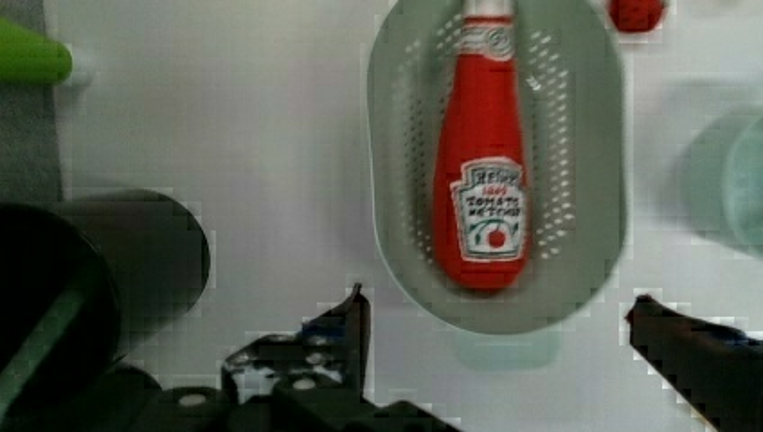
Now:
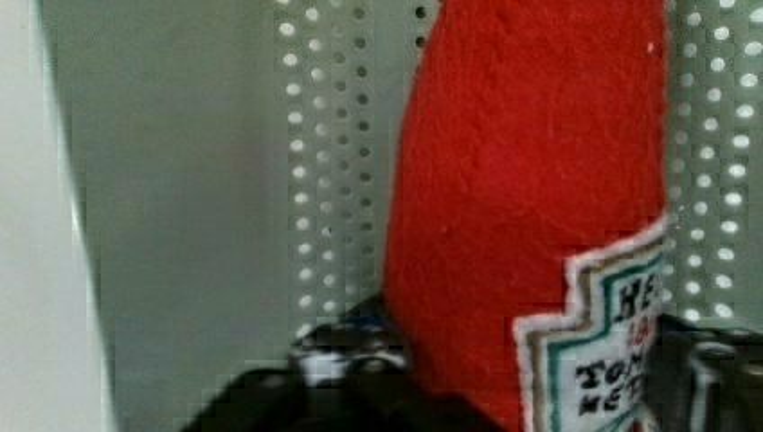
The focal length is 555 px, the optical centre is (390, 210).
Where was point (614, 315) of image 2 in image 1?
moved
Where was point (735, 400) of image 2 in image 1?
on the gripper
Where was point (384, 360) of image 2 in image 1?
on the gripper
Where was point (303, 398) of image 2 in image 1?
on the gripper
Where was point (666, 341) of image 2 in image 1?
on the gripper
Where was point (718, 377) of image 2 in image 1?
on the gripper
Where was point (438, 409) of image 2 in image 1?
on the gripper
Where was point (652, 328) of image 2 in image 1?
on the gripper
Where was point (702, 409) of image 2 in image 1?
on the gripper
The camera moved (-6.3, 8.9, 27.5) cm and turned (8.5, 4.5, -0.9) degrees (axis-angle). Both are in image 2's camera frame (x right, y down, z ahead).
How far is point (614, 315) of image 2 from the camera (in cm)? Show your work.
Match in image 1: it moved, so can't triangulate
Estimated depth: about 12.2 cm
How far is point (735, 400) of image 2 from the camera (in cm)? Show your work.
Match in image 1: it moves with the camera, so can't triangulate
Estimated depth: about 9.6 cm
